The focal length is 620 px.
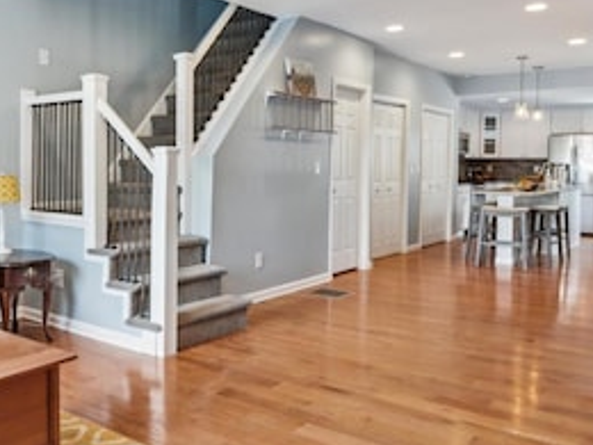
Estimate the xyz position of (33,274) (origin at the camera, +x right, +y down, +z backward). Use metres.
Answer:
(-1.78, 0.36, -3.97)

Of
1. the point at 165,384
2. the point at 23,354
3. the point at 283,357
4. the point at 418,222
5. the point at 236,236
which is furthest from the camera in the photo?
the point at 418,222

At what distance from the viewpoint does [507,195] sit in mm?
8268

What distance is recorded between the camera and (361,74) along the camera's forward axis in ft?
23.6

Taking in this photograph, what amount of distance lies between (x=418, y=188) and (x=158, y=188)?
5962 millimetres

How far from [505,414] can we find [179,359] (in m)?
1.80

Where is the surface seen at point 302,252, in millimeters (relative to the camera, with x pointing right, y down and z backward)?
(0, 272, -6316)

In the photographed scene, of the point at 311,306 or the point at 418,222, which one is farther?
the point at 418,222

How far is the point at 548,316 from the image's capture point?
5763 mm

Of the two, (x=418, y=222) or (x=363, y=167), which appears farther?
(x=418, y=222)

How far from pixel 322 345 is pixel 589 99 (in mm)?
8465

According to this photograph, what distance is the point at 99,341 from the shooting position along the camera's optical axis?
418 centimetres

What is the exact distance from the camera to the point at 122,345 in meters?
4.10

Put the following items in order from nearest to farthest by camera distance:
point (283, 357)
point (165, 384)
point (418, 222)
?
point (165, 384)
point (283, 357)
point (418, 222)

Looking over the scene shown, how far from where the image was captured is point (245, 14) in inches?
234

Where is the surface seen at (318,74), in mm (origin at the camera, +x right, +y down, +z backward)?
(173, -1496, -6341)

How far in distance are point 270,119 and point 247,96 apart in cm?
43

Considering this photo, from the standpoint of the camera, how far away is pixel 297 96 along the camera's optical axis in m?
5.91

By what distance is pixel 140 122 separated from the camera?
5.81m

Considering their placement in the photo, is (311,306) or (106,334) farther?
(311,306)

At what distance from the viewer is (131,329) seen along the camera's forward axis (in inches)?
160

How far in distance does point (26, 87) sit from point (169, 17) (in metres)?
2.13

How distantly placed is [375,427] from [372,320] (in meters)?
2.11
